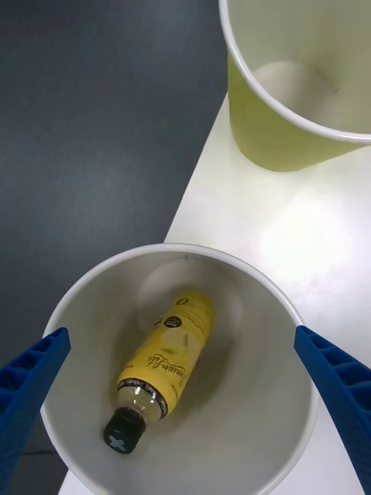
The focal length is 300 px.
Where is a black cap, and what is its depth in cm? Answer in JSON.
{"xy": [125, 428], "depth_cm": 23.2}
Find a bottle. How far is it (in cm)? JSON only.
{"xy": [158, 375], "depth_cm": 25.9}
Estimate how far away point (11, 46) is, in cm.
121.5
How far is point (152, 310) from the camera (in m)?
0.451
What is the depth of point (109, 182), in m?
1.195
